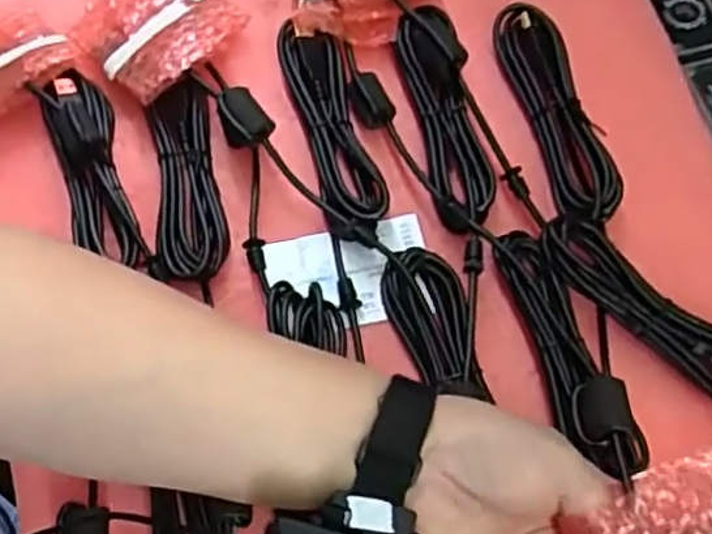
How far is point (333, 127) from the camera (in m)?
0.46
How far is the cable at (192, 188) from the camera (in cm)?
45.7
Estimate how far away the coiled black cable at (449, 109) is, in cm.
46.4
